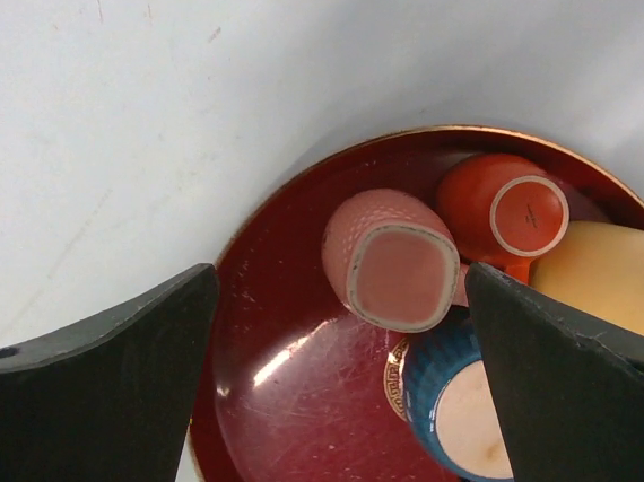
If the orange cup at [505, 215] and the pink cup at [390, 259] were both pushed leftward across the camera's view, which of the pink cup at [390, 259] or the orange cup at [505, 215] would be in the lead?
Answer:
the pink cup
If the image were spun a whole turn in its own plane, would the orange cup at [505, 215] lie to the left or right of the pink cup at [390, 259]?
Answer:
right
